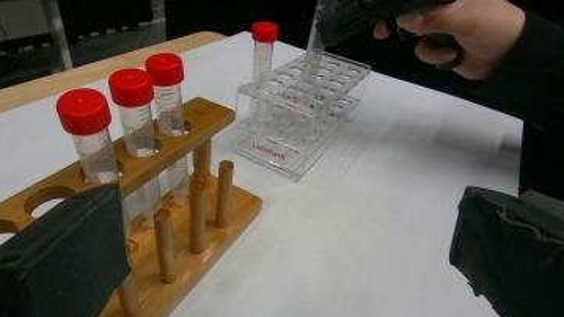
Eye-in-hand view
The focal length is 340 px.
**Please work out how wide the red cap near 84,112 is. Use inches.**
0.8 inches

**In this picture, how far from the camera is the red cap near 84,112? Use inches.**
5.6 inches

